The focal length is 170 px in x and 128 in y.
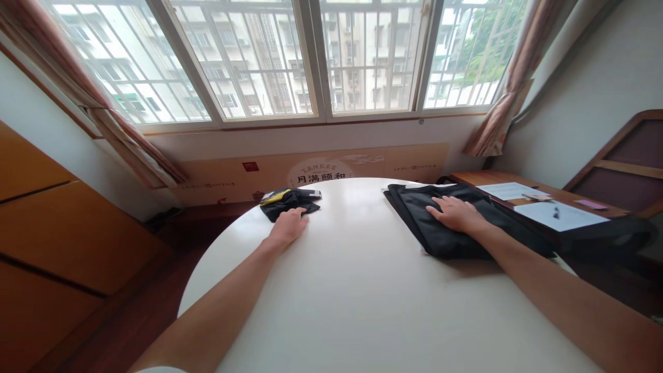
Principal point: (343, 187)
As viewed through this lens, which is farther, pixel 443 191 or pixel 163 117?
pixel 163 117

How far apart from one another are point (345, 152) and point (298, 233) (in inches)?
43.67

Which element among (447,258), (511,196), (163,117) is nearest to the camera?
(447,258)

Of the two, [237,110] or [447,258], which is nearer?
[447,258]

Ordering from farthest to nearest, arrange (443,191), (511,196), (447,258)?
(511,196) → (443,191) → (447,258)

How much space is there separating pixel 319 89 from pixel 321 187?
0.965m

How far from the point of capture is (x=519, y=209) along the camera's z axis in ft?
2.881

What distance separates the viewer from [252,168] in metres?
1.380

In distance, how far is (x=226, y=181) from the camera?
140.4 cm

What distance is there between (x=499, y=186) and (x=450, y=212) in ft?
3.695

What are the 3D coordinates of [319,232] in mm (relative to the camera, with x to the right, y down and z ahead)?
(-69, 170, 468)

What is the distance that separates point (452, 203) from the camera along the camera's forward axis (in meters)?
0.430

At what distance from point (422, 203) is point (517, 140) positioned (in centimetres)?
172.8

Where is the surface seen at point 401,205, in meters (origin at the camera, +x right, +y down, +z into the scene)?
(0.174, 0.071, 0.492)

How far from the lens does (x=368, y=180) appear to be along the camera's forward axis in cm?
75.8

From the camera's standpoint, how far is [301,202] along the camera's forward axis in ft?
1.922

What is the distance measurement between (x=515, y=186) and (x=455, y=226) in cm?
117.0

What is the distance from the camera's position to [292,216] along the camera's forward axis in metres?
0.433

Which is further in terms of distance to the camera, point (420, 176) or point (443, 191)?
point (420, 176)

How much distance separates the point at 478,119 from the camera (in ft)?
4.543

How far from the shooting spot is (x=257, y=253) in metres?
0.327

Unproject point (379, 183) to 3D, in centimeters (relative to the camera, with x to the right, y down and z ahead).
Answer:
(15.4, -1.9, 70.5)

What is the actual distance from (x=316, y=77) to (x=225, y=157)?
39.14 inches
